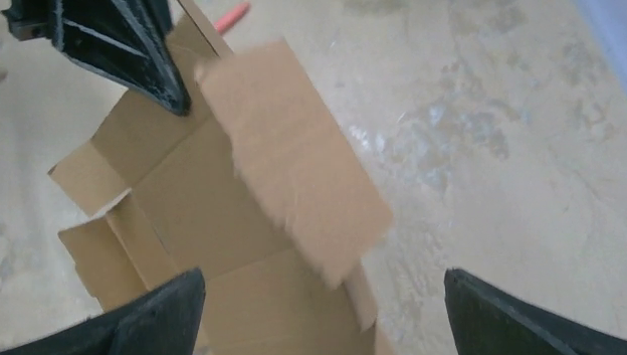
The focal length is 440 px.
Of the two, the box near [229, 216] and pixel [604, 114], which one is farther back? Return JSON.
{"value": "pixel [604, 114]"}
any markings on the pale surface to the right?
blotchy grey stains
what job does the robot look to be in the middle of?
It seems to be folding or opening up a cardboard box.
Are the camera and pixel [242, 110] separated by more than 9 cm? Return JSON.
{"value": true}
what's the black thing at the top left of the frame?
It looks like part of another black gripper or tool, with a shiny dark finger pointing down.
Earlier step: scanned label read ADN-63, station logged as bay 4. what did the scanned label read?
The label read ADN-63.
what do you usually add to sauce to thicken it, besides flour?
cornstarch
